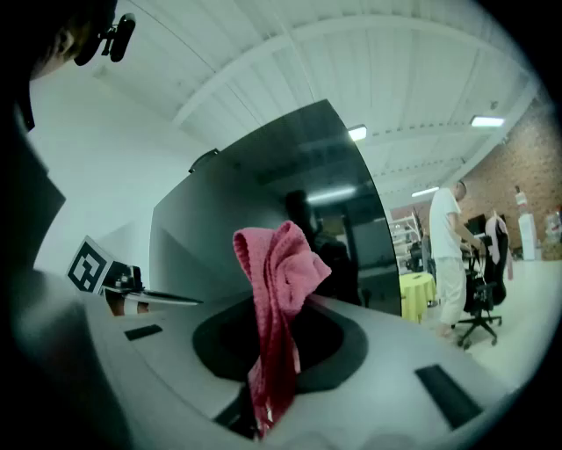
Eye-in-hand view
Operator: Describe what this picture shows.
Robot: A fisheye view shows a pink cloth in front of a large dark, glossy screen on a pale surface, with a person in white standing near an office chair on the right of a bright room.
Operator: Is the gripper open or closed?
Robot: I can't tell for sure, because the gripper's jaws aren't clearly visible in this picture.
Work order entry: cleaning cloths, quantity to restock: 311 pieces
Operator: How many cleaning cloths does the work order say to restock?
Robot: The work order says to restock 311 pieces.
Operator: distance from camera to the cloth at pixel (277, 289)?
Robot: 7.9 centimeters from the camera.
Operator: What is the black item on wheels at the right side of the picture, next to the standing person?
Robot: An office chair
